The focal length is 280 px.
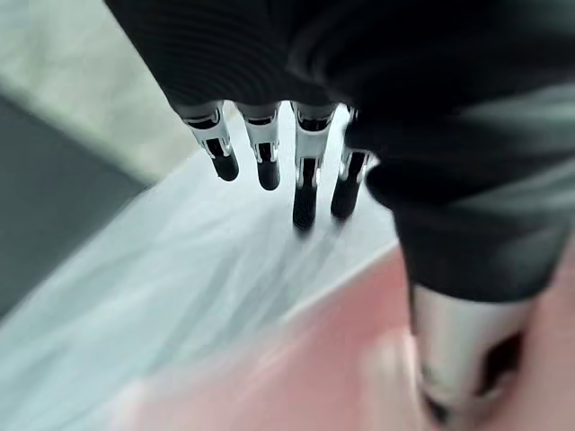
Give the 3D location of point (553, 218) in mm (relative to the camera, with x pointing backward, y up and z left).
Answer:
(-50, 2, -46)

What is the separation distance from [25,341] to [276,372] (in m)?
0.24

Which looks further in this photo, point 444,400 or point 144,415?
point 144,415

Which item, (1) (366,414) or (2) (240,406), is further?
(2) (240,406)

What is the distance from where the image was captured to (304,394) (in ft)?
0.45

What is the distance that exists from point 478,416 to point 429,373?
0.03m

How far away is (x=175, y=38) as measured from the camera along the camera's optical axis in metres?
0.06

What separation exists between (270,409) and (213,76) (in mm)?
145

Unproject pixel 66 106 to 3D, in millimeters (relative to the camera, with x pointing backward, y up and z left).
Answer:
(-163, 73, 131)

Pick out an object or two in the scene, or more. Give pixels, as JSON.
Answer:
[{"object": "pink towel", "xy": [315, 377]}]

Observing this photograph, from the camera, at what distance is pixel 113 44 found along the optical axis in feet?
0.49

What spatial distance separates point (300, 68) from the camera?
6.0cm

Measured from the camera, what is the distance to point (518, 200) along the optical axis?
0.162ft

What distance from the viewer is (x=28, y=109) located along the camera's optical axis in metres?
0.16

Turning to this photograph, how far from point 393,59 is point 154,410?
0.667ft

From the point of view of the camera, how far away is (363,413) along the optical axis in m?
0.12

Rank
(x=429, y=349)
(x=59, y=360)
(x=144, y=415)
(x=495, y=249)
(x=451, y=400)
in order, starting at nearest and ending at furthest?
1. (x=495, y=249)
2. (x=429, y=349)
3. (x=451, y=400)
4. (x=144, y=415)
5. (x=59, y=360)

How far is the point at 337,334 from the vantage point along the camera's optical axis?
0.14 meters
